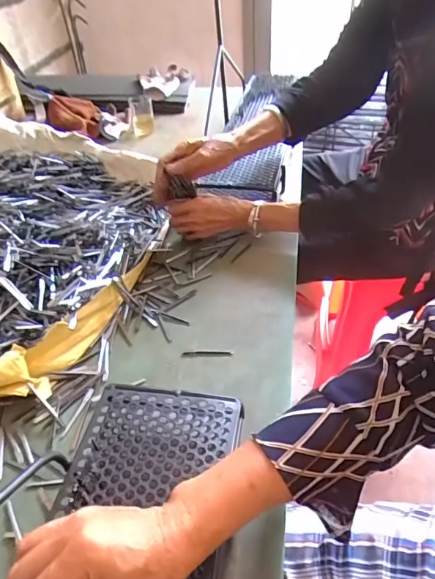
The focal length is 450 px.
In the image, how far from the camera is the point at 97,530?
10.95 inches

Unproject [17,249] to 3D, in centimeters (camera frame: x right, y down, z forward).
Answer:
(-30.3, -6.0, 68.2)

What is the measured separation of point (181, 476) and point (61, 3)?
7.144 ft

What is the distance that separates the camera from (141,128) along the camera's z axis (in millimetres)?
1212

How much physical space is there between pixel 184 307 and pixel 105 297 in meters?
0.115

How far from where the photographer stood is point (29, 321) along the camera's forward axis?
0.602 metres

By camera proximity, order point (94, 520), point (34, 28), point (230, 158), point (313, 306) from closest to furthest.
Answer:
point (94, 520) → point (230, 158) → point (313, 306) → point (34, 28)

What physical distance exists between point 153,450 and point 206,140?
502mm

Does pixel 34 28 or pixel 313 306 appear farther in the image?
pixel 34 28

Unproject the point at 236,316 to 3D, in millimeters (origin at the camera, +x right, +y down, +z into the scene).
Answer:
(26, 38, 636)

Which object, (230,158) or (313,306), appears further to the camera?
(313,306)

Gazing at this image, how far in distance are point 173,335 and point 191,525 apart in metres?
0.339

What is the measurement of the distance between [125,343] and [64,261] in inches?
6.72

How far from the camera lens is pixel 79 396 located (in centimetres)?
55.6

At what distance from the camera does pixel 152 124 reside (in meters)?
1.222

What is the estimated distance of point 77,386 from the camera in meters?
0.568

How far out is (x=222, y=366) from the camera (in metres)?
0.581

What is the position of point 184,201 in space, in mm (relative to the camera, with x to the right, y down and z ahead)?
(-53, -145, 739)

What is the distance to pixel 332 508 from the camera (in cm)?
35.5

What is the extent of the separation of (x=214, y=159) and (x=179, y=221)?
12.0 centimetres

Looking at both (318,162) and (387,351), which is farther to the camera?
(318,162)

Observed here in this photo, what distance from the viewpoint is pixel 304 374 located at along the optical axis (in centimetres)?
133.4

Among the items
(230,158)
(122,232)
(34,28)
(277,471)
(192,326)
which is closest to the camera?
(277,471)
